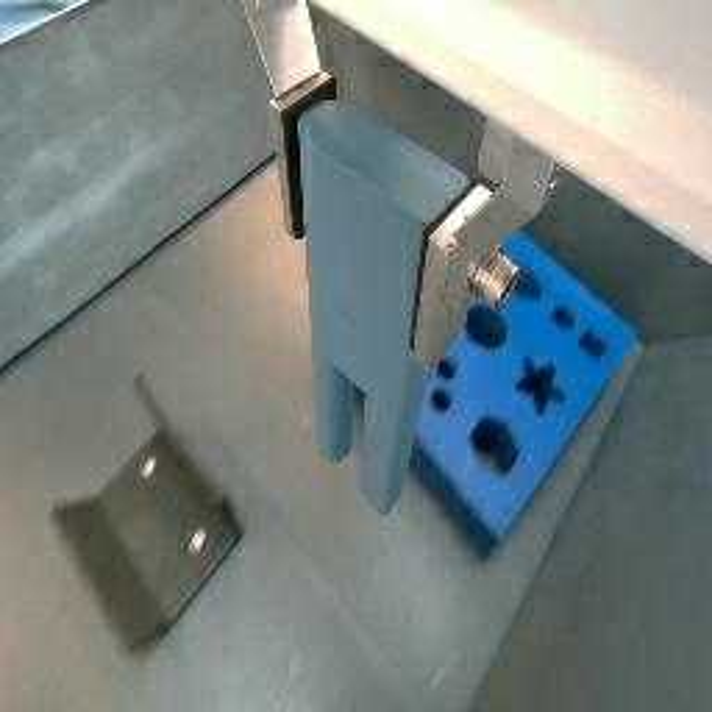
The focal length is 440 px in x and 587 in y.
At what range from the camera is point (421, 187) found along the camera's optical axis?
11.1 cm

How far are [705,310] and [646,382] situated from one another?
7.7 cm

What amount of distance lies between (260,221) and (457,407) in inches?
12.58

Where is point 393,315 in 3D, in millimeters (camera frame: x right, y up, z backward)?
(13, 9, -128)

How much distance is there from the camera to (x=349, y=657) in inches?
13.95

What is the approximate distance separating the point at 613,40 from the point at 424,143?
1.825ft

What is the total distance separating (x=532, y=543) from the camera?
1.294 ft

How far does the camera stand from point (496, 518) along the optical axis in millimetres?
354

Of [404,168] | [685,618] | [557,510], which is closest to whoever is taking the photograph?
[404,168]

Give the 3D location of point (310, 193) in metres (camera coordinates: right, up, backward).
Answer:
(-0.011, 0.036, -0.129)

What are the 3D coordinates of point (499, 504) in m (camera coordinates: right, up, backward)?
(0.126, -0.093, -0.359)

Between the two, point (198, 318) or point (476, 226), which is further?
point (198, 318)

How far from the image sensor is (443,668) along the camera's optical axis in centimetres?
35.1

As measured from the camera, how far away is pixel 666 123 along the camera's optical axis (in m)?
0.059

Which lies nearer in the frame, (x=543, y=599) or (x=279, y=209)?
(x=543, y=599)

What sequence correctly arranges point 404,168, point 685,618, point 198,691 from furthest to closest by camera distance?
point 198,691, point 685,618, point 404,168

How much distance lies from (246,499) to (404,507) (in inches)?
5.89

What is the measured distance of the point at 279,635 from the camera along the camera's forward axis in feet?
1.184

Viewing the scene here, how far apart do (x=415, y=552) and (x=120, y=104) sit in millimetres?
504

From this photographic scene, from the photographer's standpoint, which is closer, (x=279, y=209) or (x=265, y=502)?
(x=265, y=502)

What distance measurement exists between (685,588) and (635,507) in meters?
0.068

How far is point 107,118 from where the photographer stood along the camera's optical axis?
0.506 m

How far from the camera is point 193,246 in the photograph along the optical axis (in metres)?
0.545
